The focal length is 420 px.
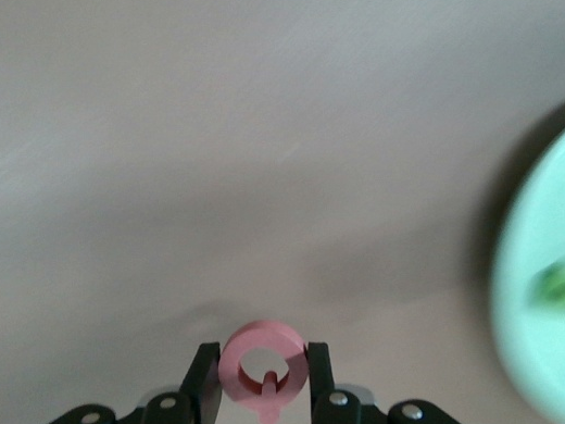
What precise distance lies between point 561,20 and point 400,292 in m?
0.154

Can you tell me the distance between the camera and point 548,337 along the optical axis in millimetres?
224

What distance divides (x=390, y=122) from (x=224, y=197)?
90 mm

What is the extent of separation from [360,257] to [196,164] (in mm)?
96

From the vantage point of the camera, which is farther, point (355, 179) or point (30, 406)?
point (30, 406)

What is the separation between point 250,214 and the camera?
0.697 feet

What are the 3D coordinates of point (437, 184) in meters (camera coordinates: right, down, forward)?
(0.078, -0.014, 0.211)

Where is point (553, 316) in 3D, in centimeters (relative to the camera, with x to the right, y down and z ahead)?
(14.7, 5.7, 22.3)

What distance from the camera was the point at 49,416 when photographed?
0.234 m

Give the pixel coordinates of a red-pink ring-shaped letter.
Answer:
(263, 369)

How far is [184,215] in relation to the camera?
0.212m

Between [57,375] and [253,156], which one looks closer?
[253,156]

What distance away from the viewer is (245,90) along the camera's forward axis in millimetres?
200

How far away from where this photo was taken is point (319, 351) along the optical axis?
14.8 centimetres

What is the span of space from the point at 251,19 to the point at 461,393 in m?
0.228

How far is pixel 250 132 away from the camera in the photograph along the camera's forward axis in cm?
20.4

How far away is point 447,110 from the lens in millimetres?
204
